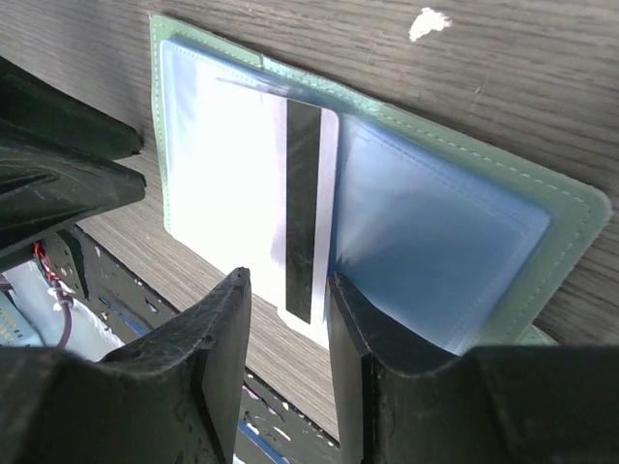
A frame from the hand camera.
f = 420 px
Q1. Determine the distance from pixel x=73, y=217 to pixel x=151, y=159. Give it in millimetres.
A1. around 50 mm

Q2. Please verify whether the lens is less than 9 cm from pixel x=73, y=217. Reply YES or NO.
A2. NO

